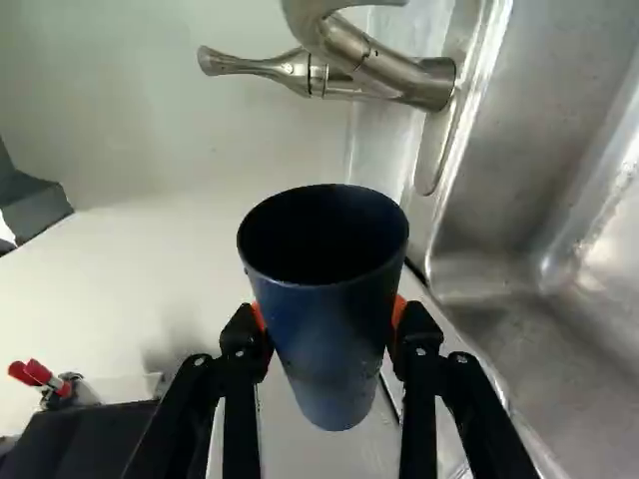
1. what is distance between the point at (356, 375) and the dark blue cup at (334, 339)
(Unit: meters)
0.034 m.
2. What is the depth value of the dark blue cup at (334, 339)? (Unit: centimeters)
9.0 cm.
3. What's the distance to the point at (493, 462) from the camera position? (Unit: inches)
3.2 in.
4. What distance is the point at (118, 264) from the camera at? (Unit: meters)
0.425 m.
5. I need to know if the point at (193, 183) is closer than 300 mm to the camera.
No.
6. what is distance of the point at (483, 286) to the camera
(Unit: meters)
0.339 m.
